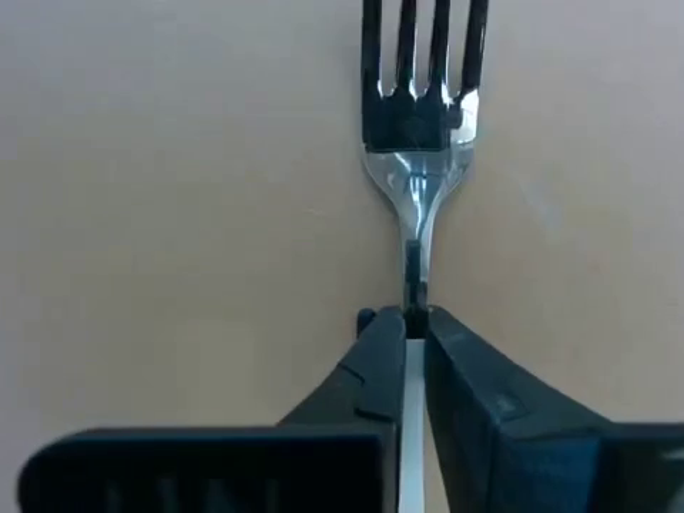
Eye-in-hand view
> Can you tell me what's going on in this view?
A shiny metal fork lies lengthwise in the view, with its handle between the dark jaws of a gripper at the bottom. Behind it is a plain beige surface that looks greyer towards the edges. No other utensils are in sight.
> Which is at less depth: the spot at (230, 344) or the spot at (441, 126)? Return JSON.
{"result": "spot at (441, 126)"}
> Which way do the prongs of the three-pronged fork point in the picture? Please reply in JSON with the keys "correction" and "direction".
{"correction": "The fork has four prongs, not three.", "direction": "towards the top of the picture"}
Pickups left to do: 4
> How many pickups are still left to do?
There are 4 pickups left to do.
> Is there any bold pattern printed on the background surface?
No, it looks plain, with only soft changes in shade and a few faint pale marks.
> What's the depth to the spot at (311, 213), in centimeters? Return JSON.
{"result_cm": 12.2}
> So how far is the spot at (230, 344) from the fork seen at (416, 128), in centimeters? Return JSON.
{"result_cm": 7.6}
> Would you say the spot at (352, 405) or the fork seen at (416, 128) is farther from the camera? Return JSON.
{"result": "fork seen at (416, 128)"}
